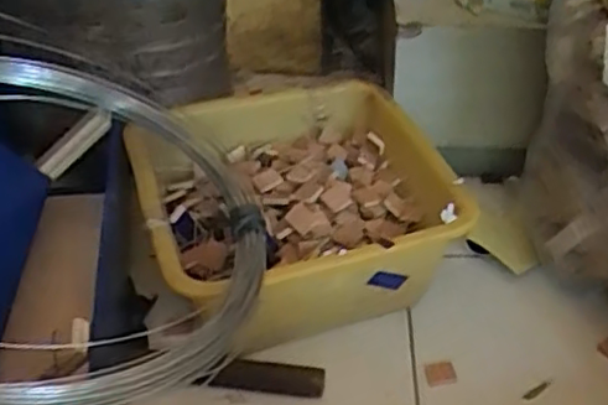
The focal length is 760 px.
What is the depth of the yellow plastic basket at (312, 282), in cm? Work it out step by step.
Endpoints: (152, 253), (451, 169)
Physical span ≈ 29.5 cm
Span in the image = sqrt((451 - 152)^2 + (253 - 169)^2) = 311 px
Depth = focal length * physical span / span in the image = 760 * 29.5 / 311 = 72.1 cm
